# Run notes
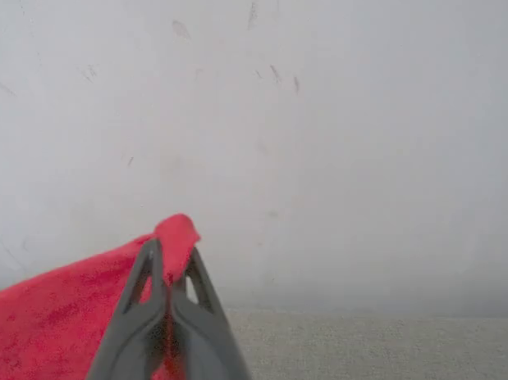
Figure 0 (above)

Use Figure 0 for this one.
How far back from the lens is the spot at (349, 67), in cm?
36.7 cm.
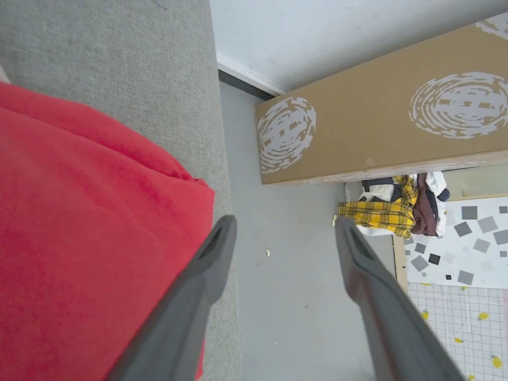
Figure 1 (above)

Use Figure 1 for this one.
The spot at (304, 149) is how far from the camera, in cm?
68.8 cm.
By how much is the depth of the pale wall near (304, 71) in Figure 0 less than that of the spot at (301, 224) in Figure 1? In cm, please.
53.1 cm.
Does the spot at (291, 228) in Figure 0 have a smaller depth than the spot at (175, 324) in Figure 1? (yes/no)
No.
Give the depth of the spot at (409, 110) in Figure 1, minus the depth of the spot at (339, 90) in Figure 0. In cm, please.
14.2 cm.
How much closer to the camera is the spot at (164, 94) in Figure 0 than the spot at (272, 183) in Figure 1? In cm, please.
38.9 cm.
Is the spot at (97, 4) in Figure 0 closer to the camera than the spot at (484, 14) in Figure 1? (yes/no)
Yes.
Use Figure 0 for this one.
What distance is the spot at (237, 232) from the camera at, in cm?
48.7 cm.
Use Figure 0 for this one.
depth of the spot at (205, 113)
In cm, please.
39.7 cm.
